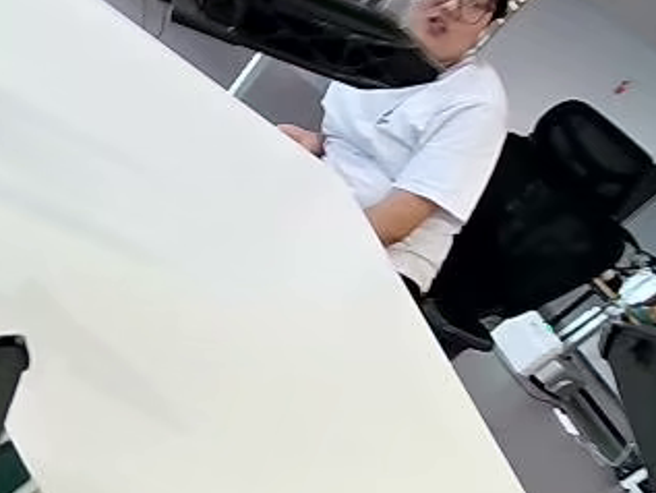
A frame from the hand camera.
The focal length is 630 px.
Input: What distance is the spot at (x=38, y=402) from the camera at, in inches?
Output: 10.5 inches
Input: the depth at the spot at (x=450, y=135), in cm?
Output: 121.0 centimeters
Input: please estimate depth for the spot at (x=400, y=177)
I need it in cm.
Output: 122.8 centimeters
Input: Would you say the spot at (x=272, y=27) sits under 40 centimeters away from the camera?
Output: yes
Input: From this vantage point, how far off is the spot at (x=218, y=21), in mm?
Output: 258 millimeters
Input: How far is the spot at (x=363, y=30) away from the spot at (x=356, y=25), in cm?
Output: 0.3 centimeters
